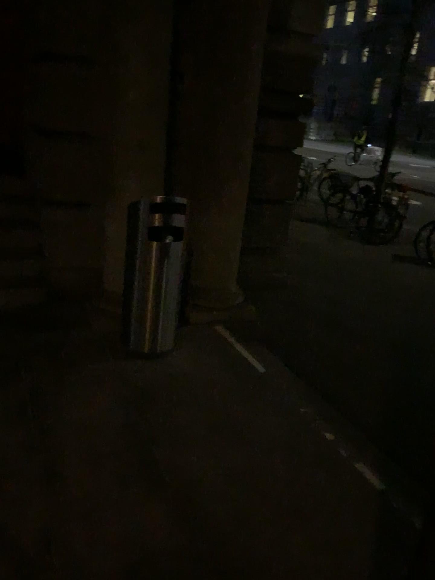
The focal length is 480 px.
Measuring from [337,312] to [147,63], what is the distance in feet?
9.44

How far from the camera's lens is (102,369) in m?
2.89

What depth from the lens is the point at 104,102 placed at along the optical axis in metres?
3.36

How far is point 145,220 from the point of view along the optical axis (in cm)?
278

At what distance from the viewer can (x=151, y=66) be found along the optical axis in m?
2.96

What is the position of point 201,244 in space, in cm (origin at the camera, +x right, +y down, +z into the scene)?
(-12, -30, 367)

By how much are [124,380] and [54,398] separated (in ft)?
1.37

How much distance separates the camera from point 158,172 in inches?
128

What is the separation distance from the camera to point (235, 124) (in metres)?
3.32

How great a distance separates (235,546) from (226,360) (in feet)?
4.89

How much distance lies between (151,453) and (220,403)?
1.90 feet

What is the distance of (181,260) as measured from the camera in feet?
11.1

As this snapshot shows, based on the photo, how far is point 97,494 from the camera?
1.96 meters

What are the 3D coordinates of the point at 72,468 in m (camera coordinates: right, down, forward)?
(-0.62, 0.80, 2.08)

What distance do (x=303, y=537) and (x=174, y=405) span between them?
39.2 inches

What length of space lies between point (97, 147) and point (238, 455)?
2503 millimetres

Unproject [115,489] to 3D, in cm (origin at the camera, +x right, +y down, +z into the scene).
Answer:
(-42, 85, 199)

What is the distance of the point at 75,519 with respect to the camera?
6.00ft
